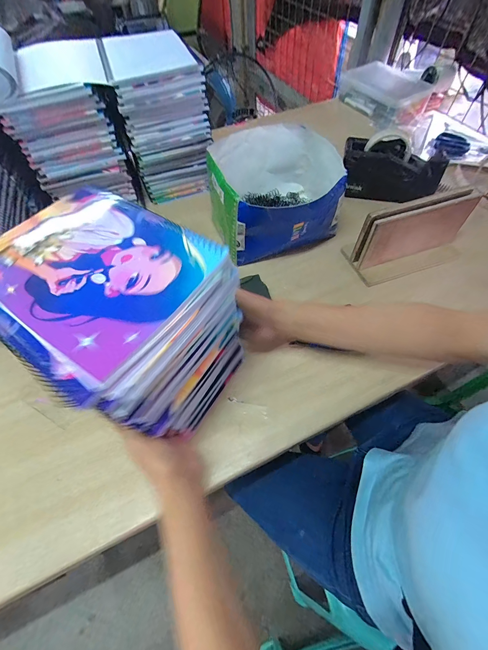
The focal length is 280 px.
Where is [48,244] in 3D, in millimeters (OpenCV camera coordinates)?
(-179, -74, 258)

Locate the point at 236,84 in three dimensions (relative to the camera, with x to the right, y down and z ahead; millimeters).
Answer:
(-49, -1680, 1959)

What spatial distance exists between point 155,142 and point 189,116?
0.082 metres

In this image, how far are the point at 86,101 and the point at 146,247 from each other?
41.1cm

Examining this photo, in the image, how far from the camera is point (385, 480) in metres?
0.402

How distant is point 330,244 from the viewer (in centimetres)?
56.9

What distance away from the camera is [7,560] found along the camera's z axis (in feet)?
1.038

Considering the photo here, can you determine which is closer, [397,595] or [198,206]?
[397,595]

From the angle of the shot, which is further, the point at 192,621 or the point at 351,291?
the point at 351,291

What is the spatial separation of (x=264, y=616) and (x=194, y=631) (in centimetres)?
105.8

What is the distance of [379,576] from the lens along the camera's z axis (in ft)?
1.200

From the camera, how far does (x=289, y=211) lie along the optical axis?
43.6cm

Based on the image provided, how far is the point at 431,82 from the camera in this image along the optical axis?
91.5 centimetres

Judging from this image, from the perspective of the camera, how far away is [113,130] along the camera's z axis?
1.679 feet

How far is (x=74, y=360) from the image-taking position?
192 millimetres

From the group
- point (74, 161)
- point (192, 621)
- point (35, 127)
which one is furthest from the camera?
point (74, 161)

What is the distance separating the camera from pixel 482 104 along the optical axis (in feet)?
2.835

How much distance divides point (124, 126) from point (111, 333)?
500 millimetres

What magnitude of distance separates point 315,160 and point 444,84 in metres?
0.772

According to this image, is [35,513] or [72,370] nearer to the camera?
[72,370]

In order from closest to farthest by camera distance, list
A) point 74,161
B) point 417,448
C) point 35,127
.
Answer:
point 417,448, point 35,127, point 74,161

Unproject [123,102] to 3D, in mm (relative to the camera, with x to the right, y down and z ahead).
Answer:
(-208, -384, 484)

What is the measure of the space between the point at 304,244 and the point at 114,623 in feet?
4.624
